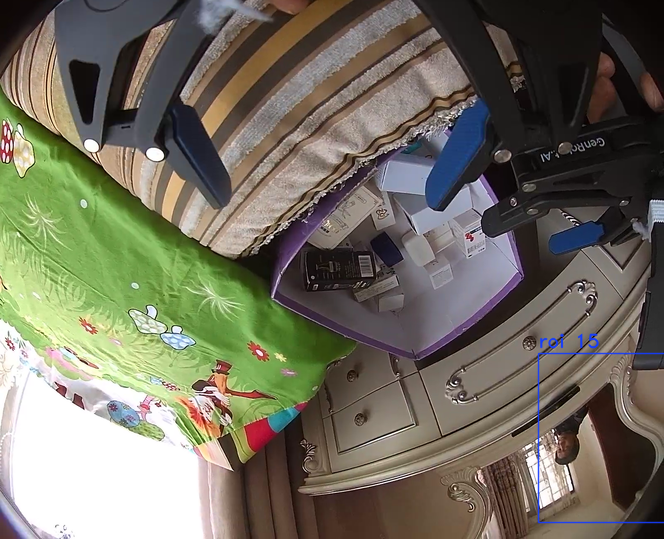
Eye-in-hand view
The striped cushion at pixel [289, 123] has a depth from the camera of 4.2 inches.
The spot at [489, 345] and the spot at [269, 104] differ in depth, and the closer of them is the spot at [269, 104].
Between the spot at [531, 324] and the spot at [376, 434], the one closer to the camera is the spot at [531, 324].
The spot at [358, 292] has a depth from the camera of 15.4 inches.
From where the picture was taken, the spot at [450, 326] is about 15.6 inches away.
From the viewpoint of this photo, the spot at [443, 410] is 15.5 inches away.
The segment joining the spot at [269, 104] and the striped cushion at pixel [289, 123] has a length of 0.6 inches.
